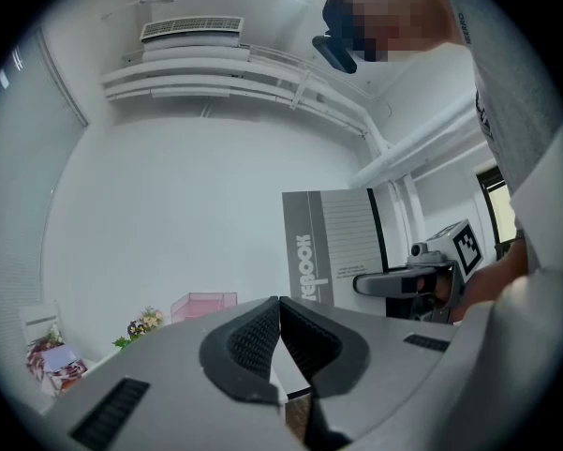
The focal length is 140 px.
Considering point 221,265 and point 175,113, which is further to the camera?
point 175,113

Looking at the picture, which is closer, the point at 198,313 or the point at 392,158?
the point at 198,313

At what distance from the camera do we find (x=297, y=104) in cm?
108.6

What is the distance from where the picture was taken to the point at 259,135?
120.7cm

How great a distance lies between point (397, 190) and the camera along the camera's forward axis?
1.071 meters

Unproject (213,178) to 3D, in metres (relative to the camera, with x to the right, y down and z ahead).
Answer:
(-0.515, -0.358, 0.978)

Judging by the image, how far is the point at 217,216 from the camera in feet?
2.999

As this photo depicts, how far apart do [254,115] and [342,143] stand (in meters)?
1.082

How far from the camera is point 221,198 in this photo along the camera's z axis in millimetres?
956

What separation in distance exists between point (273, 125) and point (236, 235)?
3.926 ft

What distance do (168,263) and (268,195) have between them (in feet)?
2.742

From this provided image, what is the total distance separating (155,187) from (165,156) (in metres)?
0.312

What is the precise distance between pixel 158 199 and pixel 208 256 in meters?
0.565

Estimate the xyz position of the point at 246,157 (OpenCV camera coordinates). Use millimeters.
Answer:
(-288, -578, 1105)

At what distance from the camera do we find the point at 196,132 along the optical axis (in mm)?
1062

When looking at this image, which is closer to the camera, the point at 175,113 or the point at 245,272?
the point at 245,272

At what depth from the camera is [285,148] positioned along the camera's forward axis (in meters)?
1.238

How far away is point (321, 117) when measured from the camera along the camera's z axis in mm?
1571

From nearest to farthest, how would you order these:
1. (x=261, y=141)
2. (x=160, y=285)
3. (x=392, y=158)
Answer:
(x=160, y=285), (x=392, y=158), (x=261, y=141)

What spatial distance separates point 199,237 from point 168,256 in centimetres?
23.5

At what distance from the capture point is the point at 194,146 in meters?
1.015

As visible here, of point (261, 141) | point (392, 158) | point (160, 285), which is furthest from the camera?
point (261, 141)

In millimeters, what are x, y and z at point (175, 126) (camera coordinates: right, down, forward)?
(-1032, -989, 1022)
